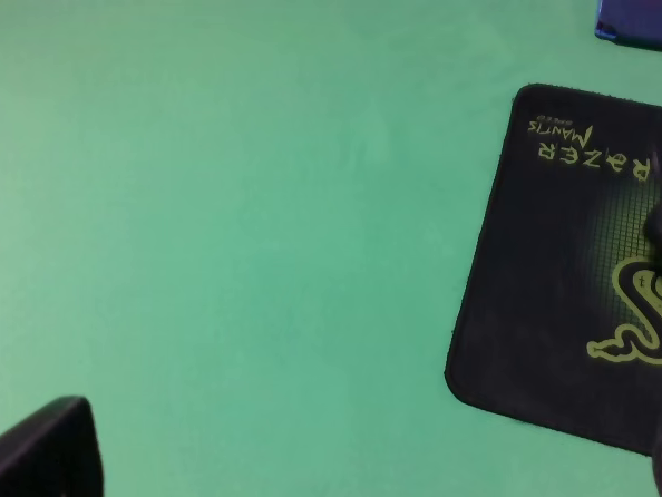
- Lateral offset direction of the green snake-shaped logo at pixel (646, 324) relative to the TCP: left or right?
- right
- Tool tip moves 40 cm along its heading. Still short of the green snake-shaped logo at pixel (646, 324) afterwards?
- no
